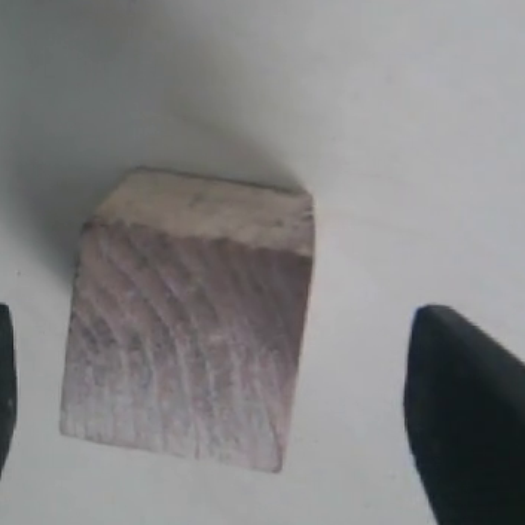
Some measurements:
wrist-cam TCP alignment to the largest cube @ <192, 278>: Left by 0.2 cm / up by 1.1 cm.
